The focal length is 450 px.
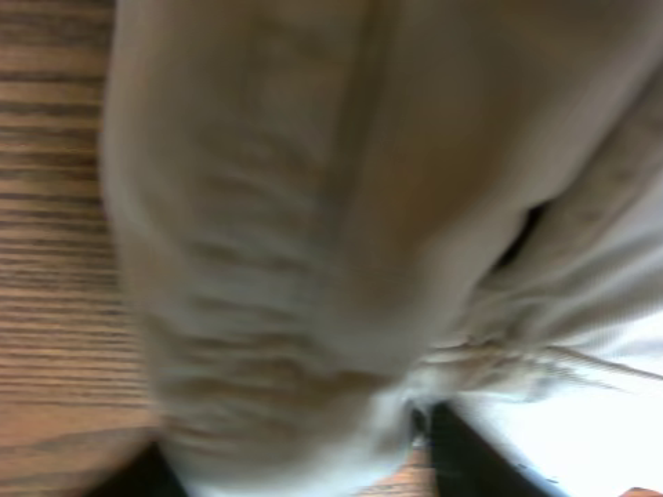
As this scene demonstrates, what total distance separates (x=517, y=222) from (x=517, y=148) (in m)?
0.01

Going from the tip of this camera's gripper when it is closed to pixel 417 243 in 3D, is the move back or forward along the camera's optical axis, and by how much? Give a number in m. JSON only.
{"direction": "back", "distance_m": 0.024}

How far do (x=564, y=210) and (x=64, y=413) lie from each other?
0.387 feet

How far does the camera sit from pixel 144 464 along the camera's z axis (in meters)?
0.06

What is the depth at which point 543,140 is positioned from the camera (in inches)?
2.45

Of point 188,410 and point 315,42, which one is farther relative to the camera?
point 188,410

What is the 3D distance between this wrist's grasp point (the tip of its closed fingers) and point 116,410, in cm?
5.1

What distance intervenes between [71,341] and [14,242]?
0.03 meters

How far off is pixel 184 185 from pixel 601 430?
0.11 metres

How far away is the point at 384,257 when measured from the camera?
0.241 ft

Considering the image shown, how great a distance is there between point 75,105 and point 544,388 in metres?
0.10

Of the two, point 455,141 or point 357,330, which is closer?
point 455,141

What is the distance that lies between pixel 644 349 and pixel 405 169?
0.211 ft

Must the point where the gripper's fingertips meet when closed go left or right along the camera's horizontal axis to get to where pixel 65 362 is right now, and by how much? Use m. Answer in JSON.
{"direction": "left", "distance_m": 0.056}

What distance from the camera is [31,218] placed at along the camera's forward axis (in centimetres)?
7.5

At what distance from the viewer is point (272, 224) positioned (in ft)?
0.23

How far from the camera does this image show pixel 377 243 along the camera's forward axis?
0.07m

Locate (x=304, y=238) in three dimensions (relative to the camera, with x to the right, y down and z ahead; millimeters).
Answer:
(-4, -2, 73)

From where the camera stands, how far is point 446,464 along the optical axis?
0.08m

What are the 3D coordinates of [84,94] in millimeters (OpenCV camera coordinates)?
(-35, -22, 62)

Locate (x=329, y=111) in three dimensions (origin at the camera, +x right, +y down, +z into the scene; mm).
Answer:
(0, -18, 60)

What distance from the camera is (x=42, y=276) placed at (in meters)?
0.08

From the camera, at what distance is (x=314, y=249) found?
0.07 metres

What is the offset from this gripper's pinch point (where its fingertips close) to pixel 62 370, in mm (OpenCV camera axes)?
(-57, -7, 3)

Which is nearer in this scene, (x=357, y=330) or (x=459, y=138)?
(x=459, y=138)
